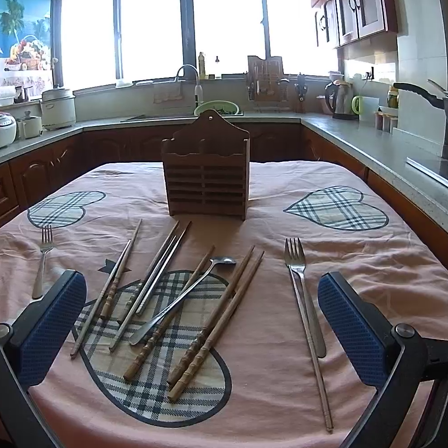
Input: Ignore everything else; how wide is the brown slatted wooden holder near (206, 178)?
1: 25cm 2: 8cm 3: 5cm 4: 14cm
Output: 4
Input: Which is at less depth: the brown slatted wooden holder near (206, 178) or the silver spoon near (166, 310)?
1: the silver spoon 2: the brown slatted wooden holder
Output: 1
